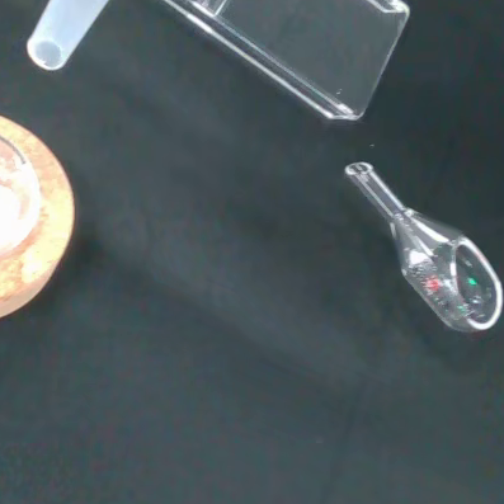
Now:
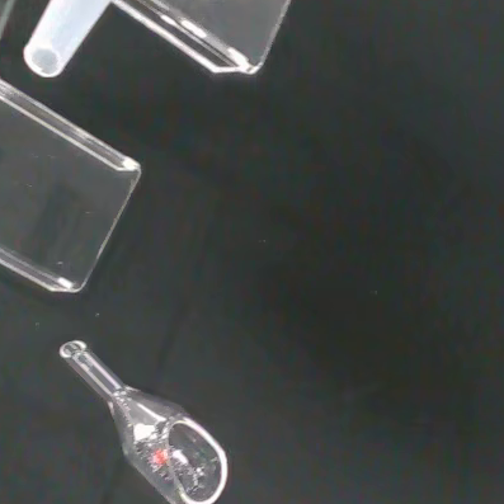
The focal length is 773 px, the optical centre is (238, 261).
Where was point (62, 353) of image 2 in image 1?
[348, 171]
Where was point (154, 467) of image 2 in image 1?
[428, 291]
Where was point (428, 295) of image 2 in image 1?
out of view
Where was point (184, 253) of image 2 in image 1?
[449, 97]
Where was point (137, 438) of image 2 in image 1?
[417, 259]
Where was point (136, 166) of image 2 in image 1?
[404, 8]
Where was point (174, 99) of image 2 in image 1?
out of view
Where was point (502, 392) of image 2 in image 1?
out of view
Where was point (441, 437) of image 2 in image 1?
out of view
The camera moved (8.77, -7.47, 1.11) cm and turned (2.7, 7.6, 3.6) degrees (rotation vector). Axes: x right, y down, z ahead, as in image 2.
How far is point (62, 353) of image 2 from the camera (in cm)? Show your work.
Same point in image 1: (348, 171)
Lens distortion: small
With the camera's turn undone = (348, 171) rotated by (-2.7, -7.6, -3.6) degrees = (240, 205)
Shift in x = 240 - 62 = 178 px
Pixels from centre = 240 - 238 = 2 px
Depth = (focal length * move right - pixels from centre * move ahead) / shift = (773 * 8.77 - 2 * 1.11) / 178 = (6779.21 - 2.22) / 178 = 6776.99 / 178 = 38.1 cm
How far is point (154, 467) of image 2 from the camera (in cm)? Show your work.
Same point in image 1: (428, 291)
Lens distortion: small
With the camera's turn undone = (428, 291) rotated by (-2.7, -7.6, -3.6) degrees = (325, 318)
Shift in x = 325 - 154 = 171 px
Pixels from centre = 325 - 238 = 87 px
Depth = (focal length * move right - pixels from centre * move ahead) / shift = (773 * 8.77 - 87 * 1.11) / 171 = (6779.21 - 96.57) / 171 = 6682.64 / 171 = 39.1 cm
